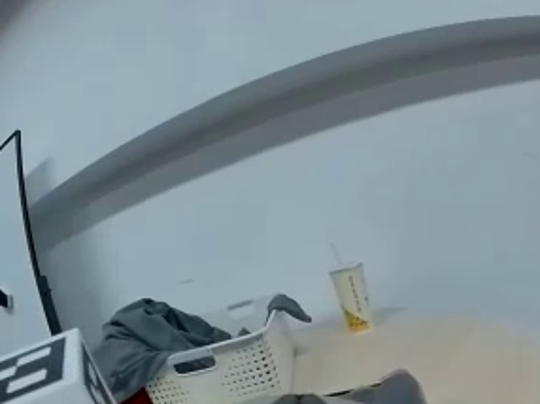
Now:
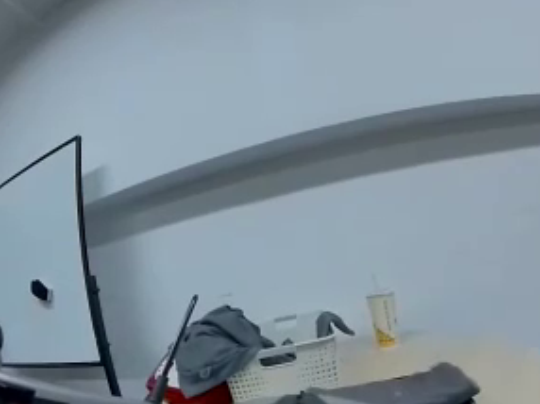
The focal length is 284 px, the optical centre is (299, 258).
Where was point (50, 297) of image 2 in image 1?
[10, 303]
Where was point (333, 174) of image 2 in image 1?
[290, 132]
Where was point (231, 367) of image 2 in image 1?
[139, 375]
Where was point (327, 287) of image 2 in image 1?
[287, 265]
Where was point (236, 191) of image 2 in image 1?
[186, 165]
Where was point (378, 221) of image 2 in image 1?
[347, 181]
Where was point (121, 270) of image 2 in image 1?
[83, 266]
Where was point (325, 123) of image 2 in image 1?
[271, 71]
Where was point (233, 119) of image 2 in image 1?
[169, 84]
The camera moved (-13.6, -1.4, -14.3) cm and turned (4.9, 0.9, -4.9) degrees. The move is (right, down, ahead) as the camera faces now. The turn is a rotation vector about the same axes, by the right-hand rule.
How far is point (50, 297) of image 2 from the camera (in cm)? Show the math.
In image 1: (10, 303)
Lens distortion: too large to triangulate
Depth by eye: about 92.2 cm
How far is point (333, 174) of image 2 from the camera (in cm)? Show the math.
In image 1: (290, 132)
Lens distortion: too large to triangulate
Depth by eye: about 103.1 cm
